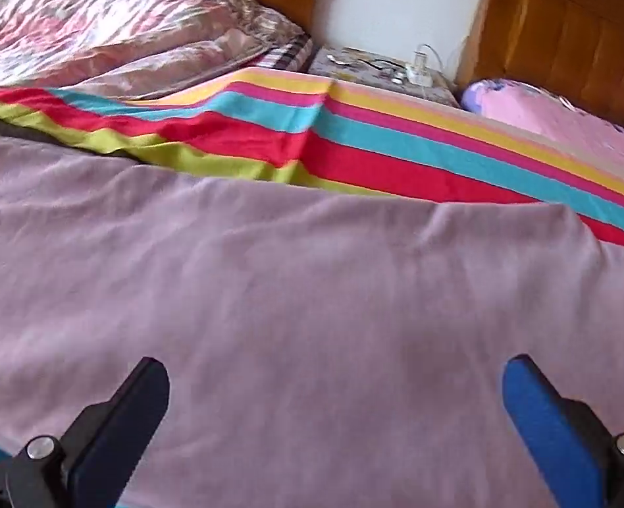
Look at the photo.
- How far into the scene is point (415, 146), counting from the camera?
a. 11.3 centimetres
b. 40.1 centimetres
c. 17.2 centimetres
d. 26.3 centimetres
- b
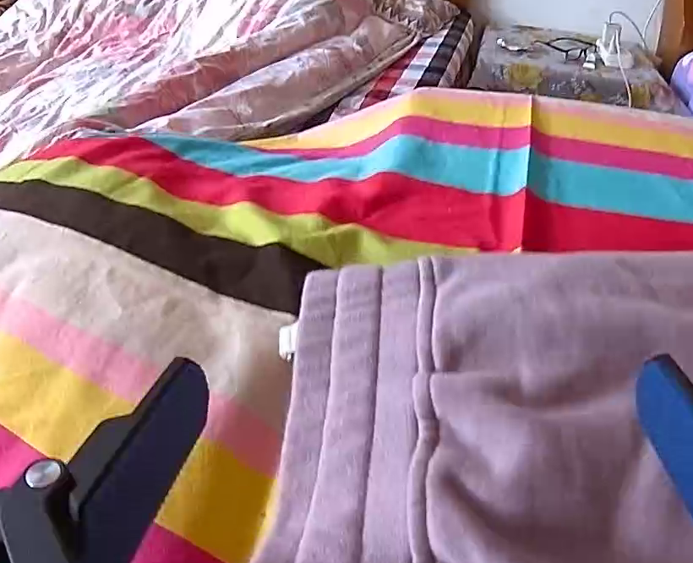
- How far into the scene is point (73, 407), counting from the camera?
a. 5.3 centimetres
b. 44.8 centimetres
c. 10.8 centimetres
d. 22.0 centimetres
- d
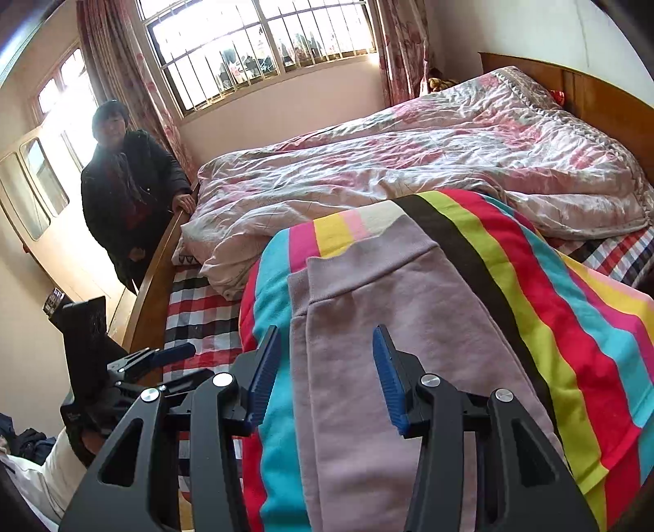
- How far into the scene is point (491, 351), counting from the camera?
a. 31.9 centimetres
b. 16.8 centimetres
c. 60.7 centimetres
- b
